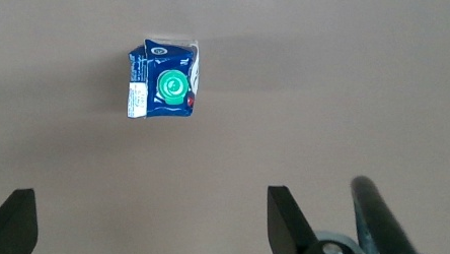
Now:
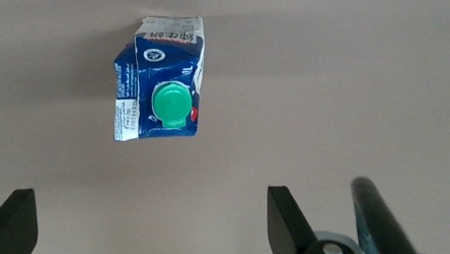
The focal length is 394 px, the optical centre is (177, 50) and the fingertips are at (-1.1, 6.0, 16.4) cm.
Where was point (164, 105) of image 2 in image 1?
[167, 87]
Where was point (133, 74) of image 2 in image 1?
[143, 63]
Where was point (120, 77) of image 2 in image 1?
[133, 65]
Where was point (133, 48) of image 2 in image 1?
[143, 46]
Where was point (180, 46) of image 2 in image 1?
[179, 47]
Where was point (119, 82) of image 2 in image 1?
[132, 69]
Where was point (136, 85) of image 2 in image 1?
[145, 72]
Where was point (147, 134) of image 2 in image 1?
[153, 112]
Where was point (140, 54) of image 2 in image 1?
[148, 50]
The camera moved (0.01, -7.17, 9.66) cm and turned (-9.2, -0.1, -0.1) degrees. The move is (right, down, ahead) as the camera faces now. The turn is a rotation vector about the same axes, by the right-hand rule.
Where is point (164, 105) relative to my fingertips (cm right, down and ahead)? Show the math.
Same point in image 1: (167, 87)
Lens distortion: small
Without the rotation = (167, 87) rotated by (9.2, 0.1, 0.1) degrees = (168, 24)
Disparity in y = 24 - 105 = -81 px
Pixels from centre = 24 - 50 = -26 px
Depth = (focal length * move down - pixels from centre * move ahead) / disparity = (394 * (-7.17) - (-26) * 9.66) / (-81) = (-2824.98 - (-251.16)) / (-81) = -2573.82 / (-81) = 31.8 cm
Right of the camera = (x - centre x) * depth / focal length = (164 - 177) * 31.8 / 394 = -1.0 cm
Down from the camera = (y - centre y) * depth / focal length = (105 - 50) * 31.8 / 394 = 4.4 cm
From the fingertips = (right, down, depth) - fingertips = (-1.0, 4.4, 31.8) - (-1.1, 6.0, 16.4) = (0.1, -1.6, 15.4) cm
If I closed now, would that point be between the fingertips? no
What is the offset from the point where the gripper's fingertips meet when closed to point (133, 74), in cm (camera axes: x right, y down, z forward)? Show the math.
Same point in image 1: (143, 63)
Lens distortion: small
Without the rotation = (143, 63) rotated by (9.2, 0.1, 0.1) degrees = (143, -1)
Disparity in y = -1 - 74 = -75 px
Pixels from centre = -1 - 50 = -51 px
Depth = (focal length * move down - pixels from centre * move ahead) / disparity = (394 * (-7.17) - (-51) * 9.66) / (-75) = (-2824.98 - (-492.66)) / (-75) = -2332.32 / (-75) = 31.1 cm
Right of the camera = (x - centre x) * depth / focal length = (133 - 177) * 31.1 / 394 = -3.5 cm
Down from the camera = (y - centre y) * depth / focal length = (74 - 50) * 31.1 / 394 = 1.9 cm
From the fingertips = (right, down, depth) - fingertips = (-3.5, 1.9, 31.1) - (-1.1, 6.0, 16.4) = (-2.4, -4.1, 14.7) cm
If I closed now, would that point be between the fingertips? no
